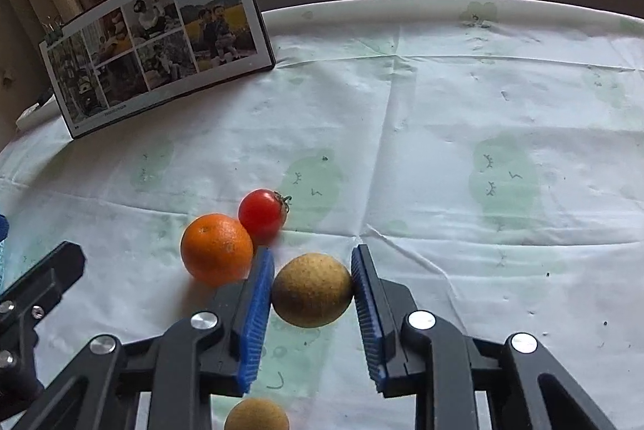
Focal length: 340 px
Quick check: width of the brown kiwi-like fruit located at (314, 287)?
A grasp on the brown kiwi-like fruit located at (314, 287) requires a jaw opening of about 2.6cm.

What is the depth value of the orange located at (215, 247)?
From the lens, the orange located at (215, 247) is about 16.5cm away.

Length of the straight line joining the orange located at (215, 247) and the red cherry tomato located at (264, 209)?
The segment joining the orange located at (215, 247) and the red cherry tomato located at (264, 209) has a length of 3.6cm.

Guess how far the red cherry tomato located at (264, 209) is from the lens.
The camera sees the red cherry tomato located at (264, 209) at a depth of 18.7cm.

